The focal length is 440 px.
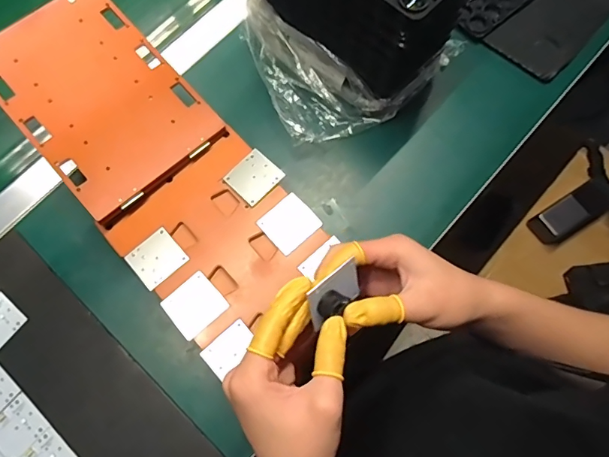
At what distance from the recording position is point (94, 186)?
0.41 metres

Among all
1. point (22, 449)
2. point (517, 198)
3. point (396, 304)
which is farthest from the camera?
point (517, 198)

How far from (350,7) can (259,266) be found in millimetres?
251

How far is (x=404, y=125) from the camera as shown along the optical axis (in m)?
0.50

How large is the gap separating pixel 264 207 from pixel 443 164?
20.2cm

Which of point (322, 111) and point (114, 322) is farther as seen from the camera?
point (322, 111)

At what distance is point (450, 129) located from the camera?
49.9 cm

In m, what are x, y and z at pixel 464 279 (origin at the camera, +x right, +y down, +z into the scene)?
(0.119, 0.038, 0.337)

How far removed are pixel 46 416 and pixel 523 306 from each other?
0.43 metres

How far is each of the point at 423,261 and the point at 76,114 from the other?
14.04 inches

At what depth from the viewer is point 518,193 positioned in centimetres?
84.9

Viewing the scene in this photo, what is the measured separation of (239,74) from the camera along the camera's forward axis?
19.53 inches

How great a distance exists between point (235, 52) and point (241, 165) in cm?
14.8

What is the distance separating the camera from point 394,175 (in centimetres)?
48.3

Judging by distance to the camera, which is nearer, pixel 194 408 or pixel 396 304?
pixel 396 304

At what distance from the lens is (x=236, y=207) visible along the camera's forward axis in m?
0.43

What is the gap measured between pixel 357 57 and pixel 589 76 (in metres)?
1.30

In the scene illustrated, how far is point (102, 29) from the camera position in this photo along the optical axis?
1.475 feet

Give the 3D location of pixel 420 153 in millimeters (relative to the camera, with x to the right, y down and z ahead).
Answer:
(125, -82, 488)

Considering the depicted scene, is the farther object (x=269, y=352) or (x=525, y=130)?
(x=525, y=130)

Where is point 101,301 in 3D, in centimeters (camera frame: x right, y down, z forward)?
(-20.8, 7.4, 43.1)

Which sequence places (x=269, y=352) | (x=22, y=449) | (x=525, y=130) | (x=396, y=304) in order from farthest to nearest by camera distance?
1. (x=525, y=130)
2. (x=22, y=449)
3. (x=396, y=304)
4. (x=269, y=352)

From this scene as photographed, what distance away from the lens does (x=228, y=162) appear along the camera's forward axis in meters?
0.44
